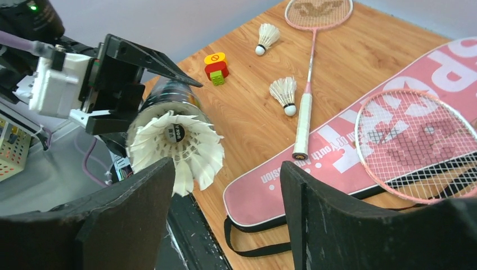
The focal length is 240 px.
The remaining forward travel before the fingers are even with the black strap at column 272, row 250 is 0.03 m.
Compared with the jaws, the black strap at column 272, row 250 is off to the right.
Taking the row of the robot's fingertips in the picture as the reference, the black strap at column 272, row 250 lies below it.
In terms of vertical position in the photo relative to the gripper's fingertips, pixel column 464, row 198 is further down.
